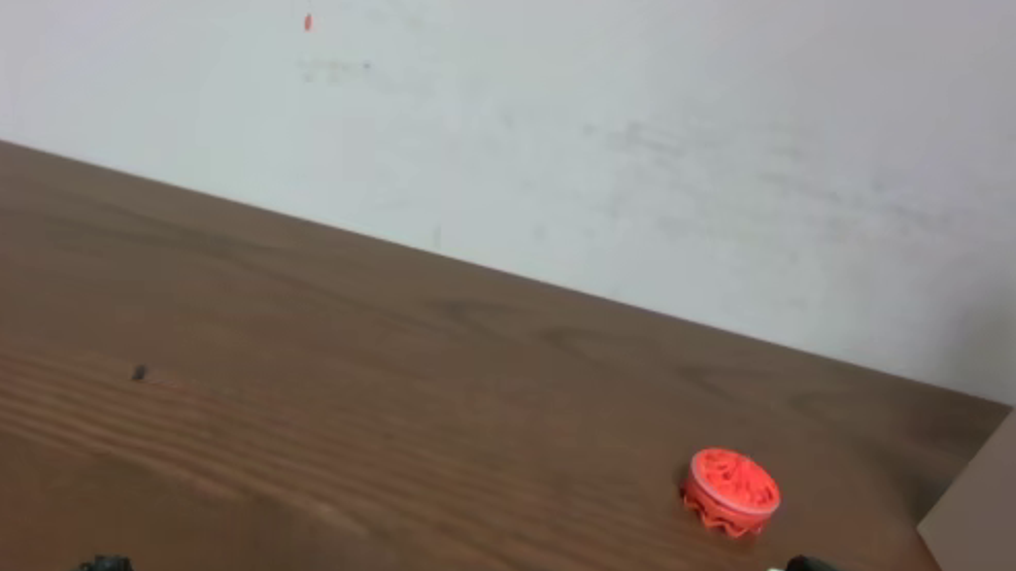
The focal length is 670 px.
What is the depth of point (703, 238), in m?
0.574
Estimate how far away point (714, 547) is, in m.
0.369
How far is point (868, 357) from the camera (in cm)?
61.2
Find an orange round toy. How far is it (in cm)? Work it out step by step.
Location: (732, 491)
Edge pixels: (690, 478), (773, 508)
Size in pixels = sqrt((773 - 690)^2 + (508 - 478)^2) = 88 px
True size ≈ 4.8 cm
Distance from the camera = focal length * true size / size in pixels = 670 * 4.8 / 88 = 36.5 cm
